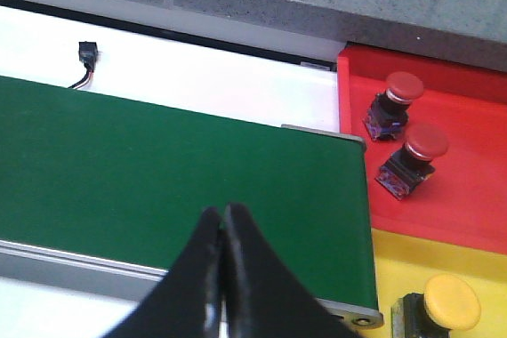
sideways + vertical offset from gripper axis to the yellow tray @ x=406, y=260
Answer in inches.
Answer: The alignment correction needed for the yellow tray @ x=406, y=260 in the gripper frame is 6.3 in to the right and 7.2 in down.
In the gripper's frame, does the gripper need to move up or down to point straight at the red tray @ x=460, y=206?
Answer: In the end effector's frame, pointing straight at the red tray @ x=460, y=206 requires the gripper to move down.
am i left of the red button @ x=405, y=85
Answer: yes
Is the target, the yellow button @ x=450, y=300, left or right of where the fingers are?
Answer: Pretty sure it's right.
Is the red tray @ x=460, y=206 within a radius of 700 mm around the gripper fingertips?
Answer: yes
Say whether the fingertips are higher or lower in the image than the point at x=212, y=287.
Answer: In the image, the fingertips appear higher than the point at x=212, y=287.
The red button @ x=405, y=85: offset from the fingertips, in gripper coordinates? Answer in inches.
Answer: The TCP reaches the red button @ x=405, y=85 after a tool-frame translation of 6.9 in to the right, 2.0 in down and 12.7 in forward.
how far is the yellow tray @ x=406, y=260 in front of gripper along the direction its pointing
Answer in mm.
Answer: That'd be 226 mm.
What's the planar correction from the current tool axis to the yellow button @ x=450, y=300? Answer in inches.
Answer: Move 5.9 in to the right and 5.8 in down.
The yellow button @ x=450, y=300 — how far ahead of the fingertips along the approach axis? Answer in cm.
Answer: Roughly 14.0 cm ahead of the tips.
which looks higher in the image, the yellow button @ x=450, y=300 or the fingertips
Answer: The fingertips are higher in the image.
